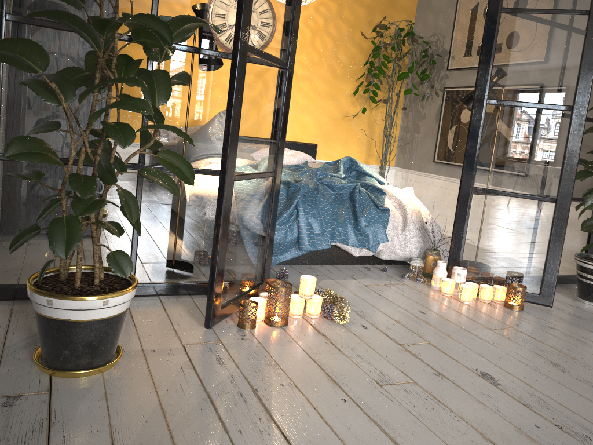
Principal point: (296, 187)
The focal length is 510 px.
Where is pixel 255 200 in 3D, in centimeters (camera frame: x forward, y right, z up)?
(247, -20, -6)

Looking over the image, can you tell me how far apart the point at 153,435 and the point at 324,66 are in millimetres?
4736

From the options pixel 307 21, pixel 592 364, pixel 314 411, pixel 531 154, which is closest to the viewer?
pixel 314 411

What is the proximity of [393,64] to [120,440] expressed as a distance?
4962 millimetres

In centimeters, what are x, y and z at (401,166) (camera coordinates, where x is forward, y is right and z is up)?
(614, 126, 25)

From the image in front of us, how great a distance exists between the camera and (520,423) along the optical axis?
68.7 inches

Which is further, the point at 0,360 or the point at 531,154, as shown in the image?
the point at 531,154

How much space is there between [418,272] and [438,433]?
6.14 feet

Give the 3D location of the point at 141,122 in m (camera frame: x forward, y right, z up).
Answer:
(2.40, -0.72, 0.30)

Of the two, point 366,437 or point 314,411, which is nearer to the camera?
point 366,437

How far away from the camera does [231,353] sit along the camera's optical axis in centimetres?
201

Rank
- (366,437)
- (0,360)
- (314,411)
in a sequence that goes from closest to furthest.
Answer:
1. (366,437)
2. (314,411)
3. (0,360)

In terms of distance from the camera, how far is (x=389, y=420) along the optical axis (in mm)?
1658

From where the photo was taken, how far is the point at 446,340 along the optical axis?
95.2 inches

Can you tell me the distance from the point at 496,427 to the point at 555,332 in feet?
4.09

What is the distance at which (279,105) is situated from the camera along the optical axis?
102 inches

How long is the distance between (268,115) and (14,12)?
1.15 metres

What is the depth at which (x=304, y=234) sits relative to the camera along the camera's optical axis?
3.23m

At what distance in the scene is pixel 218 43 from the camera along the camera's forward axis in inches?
98.1

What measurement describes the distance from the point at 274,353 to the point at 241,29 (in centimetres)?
131

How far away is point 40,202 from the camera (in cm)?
227

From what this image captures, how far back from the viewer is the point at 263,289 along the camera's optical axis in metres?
2.73

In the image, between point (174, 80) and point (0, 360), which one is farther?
point (174, 80)
